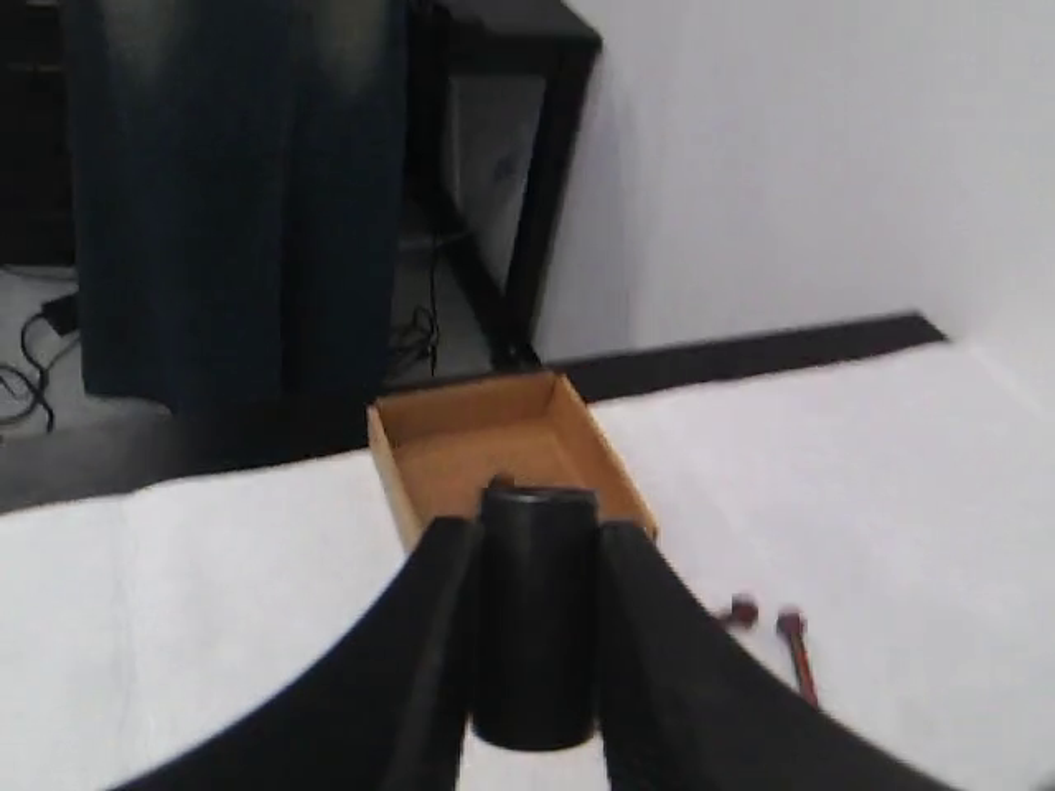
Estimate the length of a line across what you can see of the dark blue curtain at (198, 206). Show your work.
Actual size ~ 42.6 cm
Opposite edges: (75, 206), (399, 206)
Size in pixels = 399 - 75 = 324 px
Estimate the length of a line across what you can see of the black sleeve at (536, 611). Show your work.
Actual size ~ 3.5 cm
Opposite edges: (530, 751), (542, 486)
Size in pixels = sqrt((542 - 530)**2 + (751 - 486)**2) = 265 px
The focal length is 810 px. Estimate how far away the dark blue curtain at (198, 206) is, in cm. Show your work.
Distance = focal length * actual size / size in pixels = 810 * 42.6 / 324 = 106.5 cm
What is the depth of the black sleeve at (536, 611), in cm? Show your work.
Distance = focal length * actual size / size in pixels = 810 * 3.5 / 265 = 10.7 cm
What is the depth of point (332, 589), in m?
0.497
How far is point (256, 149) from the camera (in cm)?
96.3
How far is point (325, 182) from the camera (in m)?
1.067
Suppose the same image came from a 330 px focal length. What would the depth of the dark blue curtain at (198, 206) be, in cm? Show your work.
Distance = focal length * actual size / size in pixels = 330 * 42.6 / 324 = 43.4 cm
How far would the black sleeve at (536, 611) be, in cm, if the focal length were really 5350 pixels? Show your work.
Distance = focal length * actual size / size in pixels = 5350 * 3.5 / 265 = 70.7 cm
